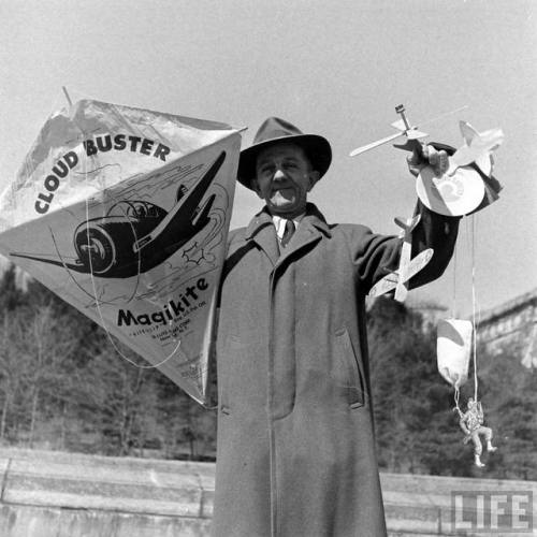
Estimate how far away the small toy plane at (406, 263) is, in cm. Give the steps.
Opposite edges: (400, 218), (368, 307)
Physical size ≈ 34.9 cm
Apparent size = √((400 − 368)² + (307 − 218)²) = 95 px
Focal length ≈ 710 px
Depth = focal length × physical size ÷ apparent size = 710 × 34.9 ÷ 95 = 260.8 cm
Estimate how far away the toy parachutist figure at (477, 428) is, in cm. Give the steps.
Opposite edges: (462, 411), (484, 467)
Physical size ≈ 23.8 cm
Apparent size = √((484 − 462)² + (467 − 411)²) = 60 px
Depth = focal length × physical size ÷ apparent size = 710 × 23.8 ÷ 60 = 281.6 cm
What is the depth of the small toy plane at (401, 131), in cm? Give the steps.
Opposite edges: (404, 105), (352, 157)
Physical size ≈ 25.9 cm
Apparent size = √((404 − 352)² + (157 − 105)²) = 74 px
Depth = focal length × physical size ÷ apparent size = 710 × 25.9 ÷ 74 = 248.5 cm
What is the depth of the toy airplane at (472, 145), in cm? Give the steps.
Opposite edges: (462, 120), (450, 174)
Physical size ≈ 19.6 cm
Apparent size = √((462 − 450)² + (174 − 120)²) = 55 px
Depth = focal length × physical size ÷ apparent size = 710 × 19.6 ÷ 55 = 253.0 cm
